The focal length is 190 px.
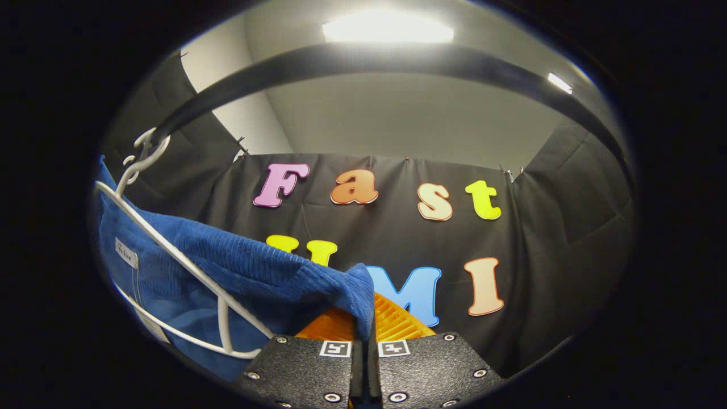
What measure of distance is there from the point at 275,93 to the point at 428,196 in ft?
7.080

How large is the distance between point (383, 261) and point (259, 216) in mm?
622

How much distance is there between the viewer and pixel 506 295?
52.1cm

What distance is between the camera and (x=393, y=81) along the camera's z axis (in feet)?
4.671

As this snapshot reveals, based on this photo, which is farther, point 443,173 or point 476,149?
point 476,149

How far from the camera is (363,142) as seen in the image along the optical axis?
2.308 m

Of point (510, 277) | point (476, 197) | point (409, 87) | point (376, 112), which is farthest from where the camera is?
point (376, 112)

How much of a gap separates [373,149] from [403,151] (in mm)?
417

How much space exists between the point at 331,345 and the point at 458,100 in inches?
88.32

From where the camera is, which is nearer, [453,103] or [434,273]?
[434,273]

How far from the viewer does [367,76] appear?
1.403 metres

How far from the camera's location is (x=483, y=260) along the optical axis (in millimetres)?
640

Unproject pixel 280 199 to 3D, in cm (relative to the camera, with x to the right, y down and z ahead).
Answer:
(-41.7, -5.5, 83.6)

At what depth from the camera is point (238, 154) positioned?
42.29 inches

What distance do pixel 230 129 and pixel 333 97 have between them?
1164mm

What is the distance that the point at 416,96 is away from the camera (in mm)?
1545

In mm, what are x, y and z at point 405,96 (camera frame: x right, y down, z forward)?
(441, -1364, 1569)

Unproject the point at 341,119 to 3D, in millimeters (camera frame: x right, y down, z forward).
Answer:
(-286, -1241, 1967)

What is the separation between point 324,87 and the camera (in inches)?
60.89

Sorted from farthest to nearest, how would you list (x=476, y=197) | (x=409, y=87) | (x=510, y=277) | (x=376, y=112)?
(x=376, y=112) > (x=409, y=87) > (x=476, y=197) > (x=510, y=277)

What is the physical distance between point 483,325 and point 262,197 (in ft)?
4.025

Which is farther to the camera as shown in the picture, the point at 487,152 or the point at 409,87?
the point at 487,152

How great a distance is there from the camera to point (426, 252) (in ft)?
2.268
